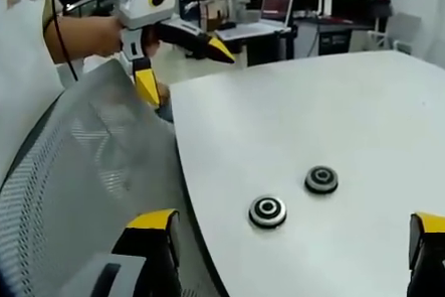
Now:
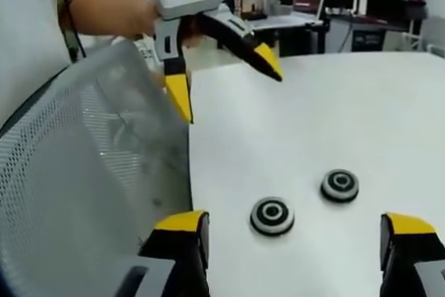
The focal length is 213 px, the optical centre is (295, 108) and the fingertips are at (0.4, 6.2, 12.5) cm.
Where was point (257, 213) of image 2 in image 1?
[255, 209]
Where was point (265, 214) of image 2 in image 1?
[262, 210]
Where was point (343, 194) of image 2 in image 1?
[325, 187]
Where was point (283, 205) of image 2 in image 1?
[276, 201]
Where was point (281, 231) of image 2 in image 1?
[277, 223]
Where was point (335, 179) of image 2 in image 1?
[316, 174]
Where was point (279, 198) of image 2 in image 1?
[272, 195]
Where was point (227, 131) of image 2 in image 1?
[212, 138]
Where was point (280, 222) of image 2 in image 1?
[274, 215]
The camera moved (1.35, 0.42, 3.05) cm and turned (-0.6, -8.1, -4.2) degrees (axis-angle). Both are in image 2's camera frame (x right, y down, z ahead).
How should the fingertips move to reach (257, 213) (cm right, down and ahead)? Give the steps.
Match in image 1: (255, 209)
Lens distortion: too large to triangulate
Estimated depth ≈ 18.9 cm
Right of the camera ≈ -3.7 cm
Down from the camera ≈ 10.4 cm
Offset = (right, down, depth) - fingertips = (-3.7, 10.4, 18.9) - (0.4, 6.2, 12.5) = (-4.1, 4.2, 6.4) cm
Is that point where the fingertips would close? no
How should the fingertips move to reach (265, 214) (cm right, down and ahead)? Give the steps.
Match in image 1: (262, 210)
Lens distortion: too large to triangulate
Estimated depth ≈ 18.6 cm
Right of the camera ≈ -2.9 cm
Down from the camera ≈ 10.3 cm
Offset = (right, down, depth) - fingertips = (-2.9, 10.3, 18.6) - (0.4, 6.2, 12.5) = (-3.3, 4.1, 6.1) cm
Is that point where the fingertips would close? no
